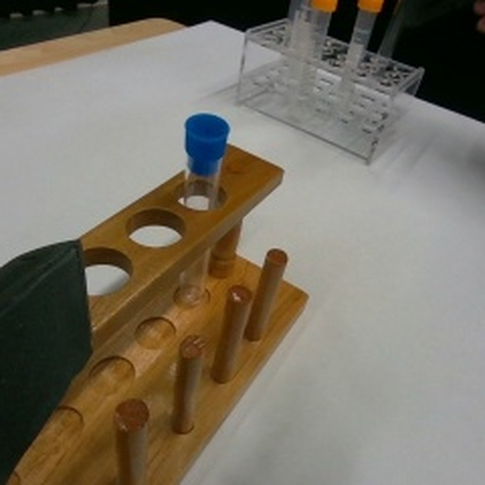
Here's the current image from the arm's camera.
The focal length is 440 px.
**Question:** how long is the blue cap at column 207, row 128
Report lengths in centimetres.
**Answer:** 2.2 centimeters

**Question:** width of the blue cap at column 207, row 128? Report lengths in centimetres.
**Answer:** 1.4 centimeters

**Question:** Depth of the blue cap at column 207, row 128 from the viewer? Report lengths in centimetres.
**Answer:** 16.2 centimeters

